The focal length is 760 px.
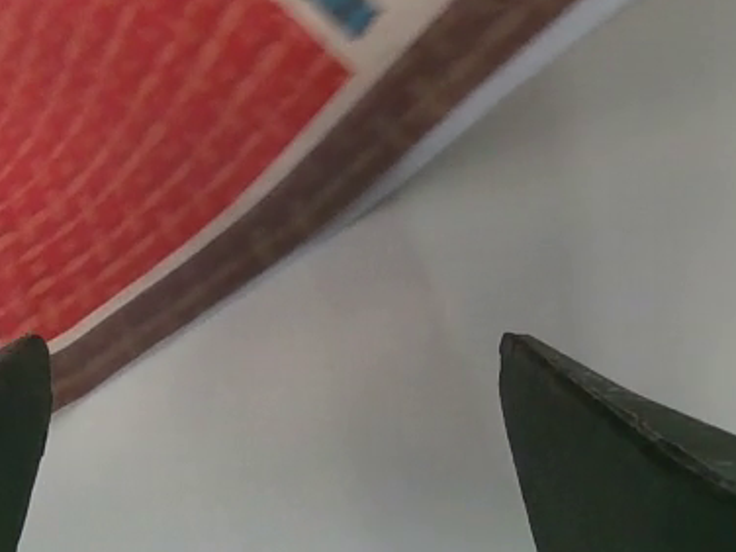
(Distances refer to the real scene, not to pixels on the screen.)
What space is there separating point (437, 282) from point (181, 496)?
90 mm

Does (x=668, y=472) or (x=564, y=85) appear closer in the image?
(x=668, y=472)

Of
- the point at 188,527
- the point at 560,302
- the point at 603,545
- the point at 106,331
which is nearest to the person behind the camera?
the point at 603,545

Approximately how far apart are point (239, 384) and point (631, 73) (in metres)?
0.12

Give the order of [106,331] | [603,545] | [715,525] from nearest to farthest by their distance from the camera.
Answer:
[715,525]
[603,545]
[106,331]

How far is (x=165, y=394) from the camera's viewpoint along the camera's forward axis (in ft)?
0.70

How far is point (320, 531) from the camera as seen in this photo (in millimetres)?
187

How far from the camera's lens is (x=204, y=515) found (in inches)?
7.85

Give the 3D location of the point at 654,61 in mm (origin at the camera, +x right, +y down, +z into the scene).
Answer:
(65, -49, 182)

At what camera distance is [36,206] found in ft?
0.81

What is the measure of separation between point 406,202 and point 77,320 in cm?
11.0

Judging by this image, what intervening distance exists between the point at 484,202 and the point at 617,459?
0.10m

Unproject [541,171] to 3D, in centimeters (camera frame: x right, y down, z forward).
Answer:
(4.1, -2.5, 18.6)

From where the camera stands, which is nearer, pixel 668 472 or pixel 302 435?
pixel 668 472

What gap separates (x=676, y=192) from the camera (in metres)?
0.17

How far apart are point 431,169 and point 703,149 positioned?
0.202 feet

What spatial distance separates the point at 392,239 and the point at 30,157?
137 millimetres

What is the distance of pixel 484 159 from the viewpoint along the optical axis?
7.55 inches

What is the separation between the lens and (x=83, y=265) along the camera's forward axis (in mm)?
233

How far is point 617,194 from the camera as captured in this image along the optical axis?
0.584 ft

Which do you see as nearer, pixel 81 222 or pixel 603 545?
pixel 603 545

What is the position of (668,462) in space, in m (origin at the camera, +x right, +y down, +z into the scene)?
(0.034, 0.021, 0.091)

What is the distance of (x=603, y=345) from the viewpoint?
0.17 meters
